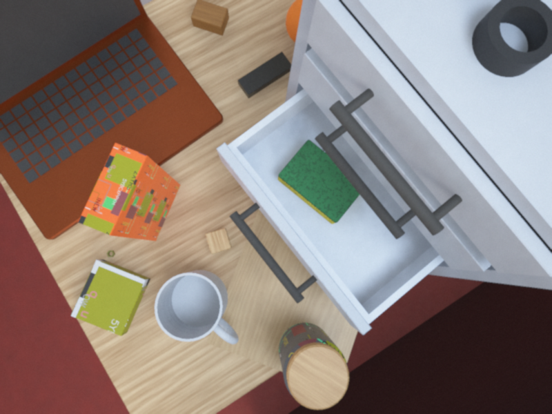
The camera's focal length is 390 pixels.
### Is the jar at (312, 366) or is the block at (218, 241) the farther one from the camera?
That's the block.

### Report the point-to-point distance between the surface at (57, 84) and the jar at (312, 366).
About 0.545 m apart.

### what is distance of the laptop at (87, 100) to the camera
It's 0.593 m away.

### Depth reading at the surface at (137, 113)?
0.595 m from the camera.

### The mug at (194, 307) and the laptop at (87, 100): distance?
Approximately 0.351 m.

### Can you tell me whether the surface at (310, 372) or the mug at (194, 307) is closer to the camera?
I'd say the surface at (310, 372).

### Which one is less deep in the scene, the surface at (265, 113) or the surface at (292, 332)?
The surface at (292, 332), I think.

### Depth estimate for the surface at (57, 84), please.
The camera is 0.594 m from the surface at (57, 84).

